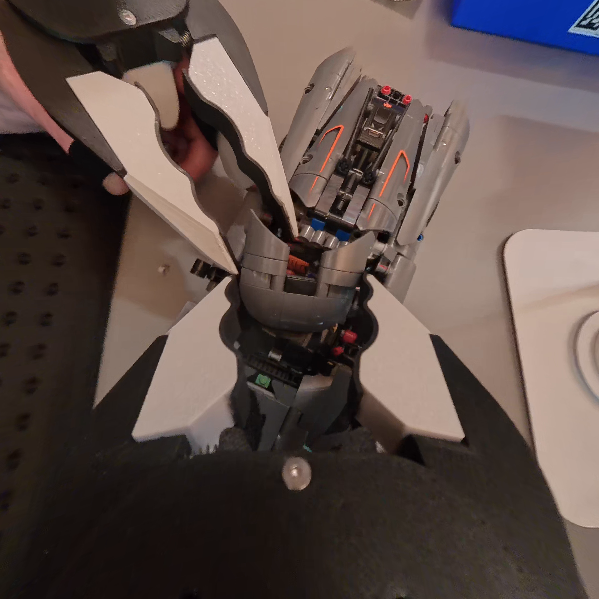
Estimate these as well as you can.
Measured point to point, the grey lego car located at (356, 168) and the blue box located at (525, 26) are 0.308 m apart.
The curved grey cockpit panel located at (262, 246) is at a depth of 0.129 m.
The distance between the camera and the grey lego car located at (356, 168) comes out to 0.155 m.
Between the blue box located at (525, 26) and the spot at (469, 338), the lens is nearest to the spot at (469, 338).
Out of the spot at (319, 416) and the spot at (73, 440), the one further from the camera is the spot at (73, 440).
